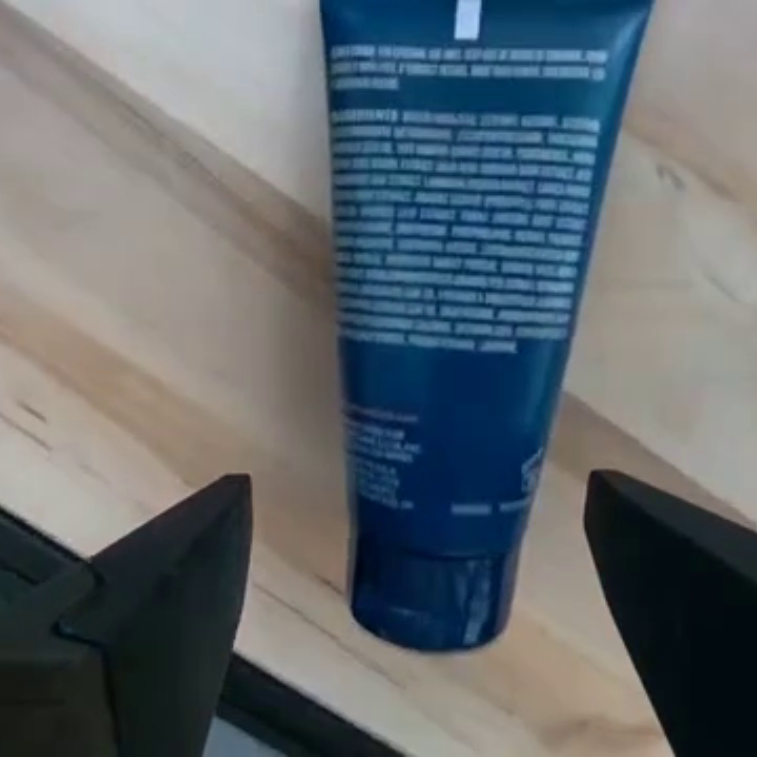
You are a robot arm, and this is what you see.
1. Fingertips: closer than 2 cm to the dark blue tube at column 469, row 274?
no
